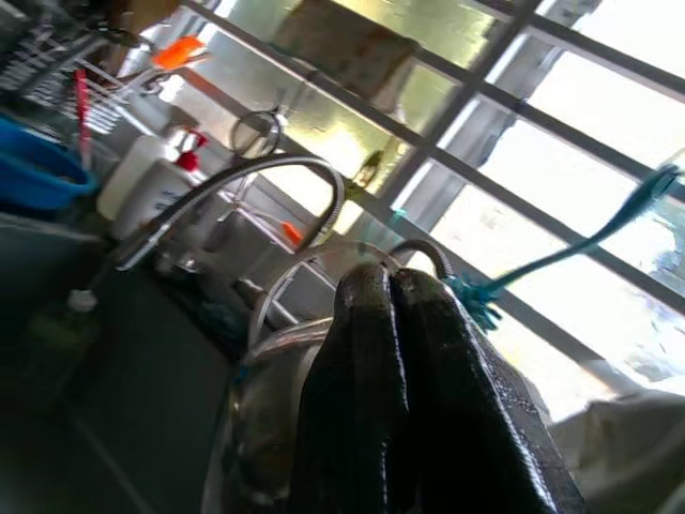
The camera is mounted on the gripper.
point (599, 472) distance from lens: 13 inches
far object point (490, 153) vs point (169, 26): point (169, 26)
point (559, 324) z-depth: 20 inches
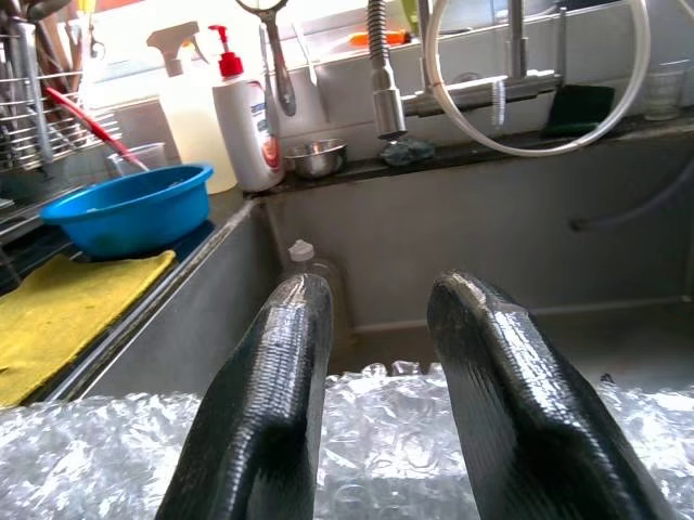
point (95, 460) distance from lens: 6 inches
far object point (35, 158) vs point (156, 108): point (156, 108)
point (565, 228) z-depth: 21 inches
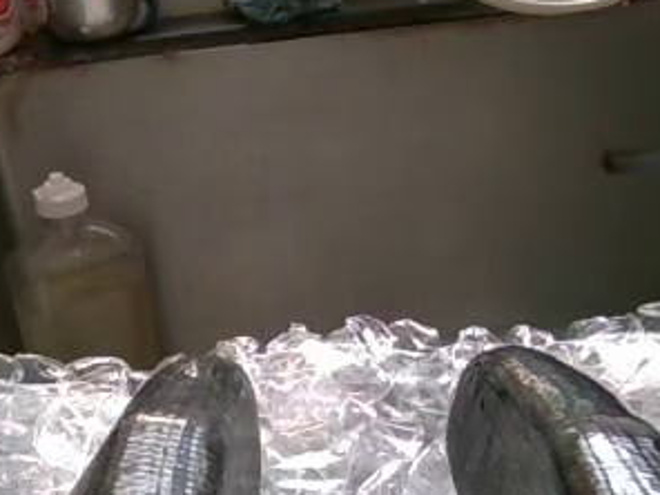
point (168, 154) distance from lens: 22 inches
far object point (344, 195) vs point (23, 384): point (344, 195)
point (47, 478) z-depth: 5 inches
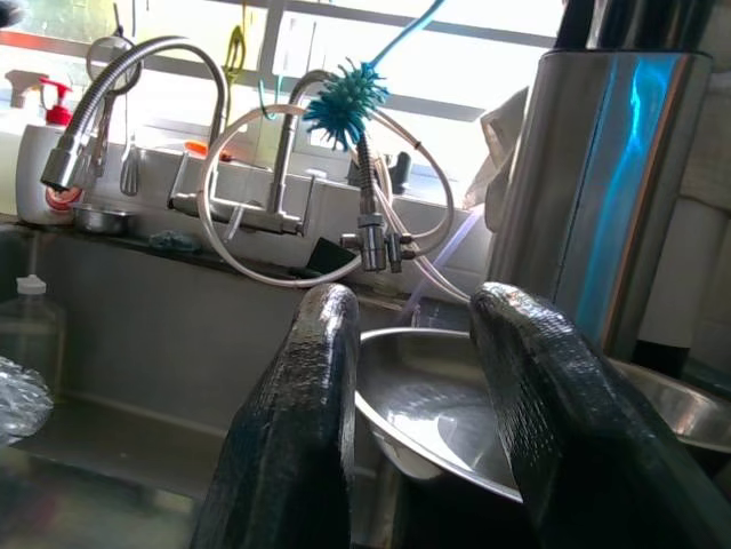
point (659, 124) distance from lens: 12 inches
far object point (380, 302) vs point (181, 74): point (181, 74)
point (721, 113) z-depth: 17 inches
